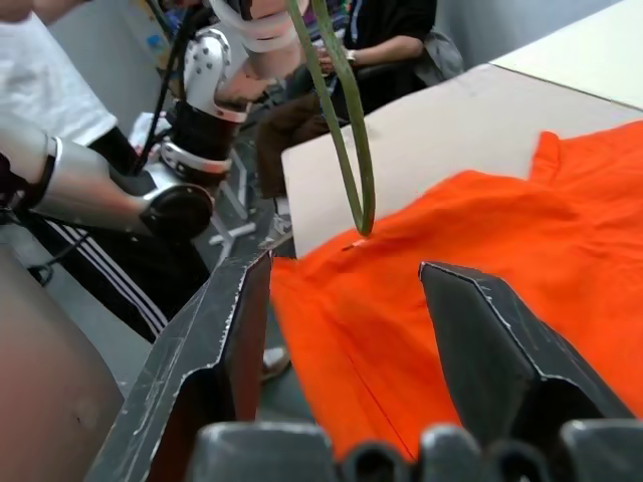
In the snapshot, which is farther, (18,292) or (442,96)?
(442,96)

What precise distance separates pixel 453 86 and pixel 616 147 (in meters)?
0.319

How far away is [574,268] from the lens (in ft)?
0.847

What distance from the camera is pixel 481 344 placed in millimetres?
70

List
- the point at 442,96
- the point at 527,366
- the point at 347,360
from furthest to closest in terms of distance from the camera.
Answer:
the point at 442,96 → the point at 347,360 → the point at 527,366

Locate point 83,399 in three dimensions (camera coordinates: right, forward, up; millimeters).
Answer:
(-137, 231, -94)

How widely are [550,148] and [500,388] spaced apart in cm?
36.8

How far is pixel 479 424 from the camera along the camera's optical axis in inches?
2.80

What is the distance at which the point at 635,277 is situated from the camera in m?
0.238

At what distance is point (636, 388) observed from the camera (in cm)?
19.3

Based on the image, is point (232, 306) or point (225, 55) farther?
point (225, 55)

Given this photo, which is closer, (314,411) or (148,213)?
(314,411)

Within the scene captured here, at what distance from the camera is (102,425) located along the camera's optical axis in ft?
0.780

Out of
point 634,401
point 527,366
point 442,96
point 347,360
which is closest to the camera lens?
point 527,366

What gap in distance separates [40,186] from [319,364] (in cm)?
24.5

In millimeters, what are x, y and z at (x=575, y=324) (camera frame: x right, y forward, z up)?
(152, 230, -50)

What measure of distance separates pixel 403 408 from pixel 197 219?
0.828 ft

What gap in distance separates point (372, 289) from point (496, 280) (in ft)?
0.782

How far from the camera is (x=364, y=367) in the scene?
259 mm

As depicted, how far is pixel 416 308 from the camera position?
0.915 ft

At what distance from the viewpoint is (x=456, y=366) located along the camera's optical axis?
0.264ft

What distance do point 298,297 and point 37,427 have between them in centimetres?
19.3

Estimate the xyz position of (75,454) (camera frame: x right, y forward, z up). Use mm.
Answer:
(-131, 214, -117)
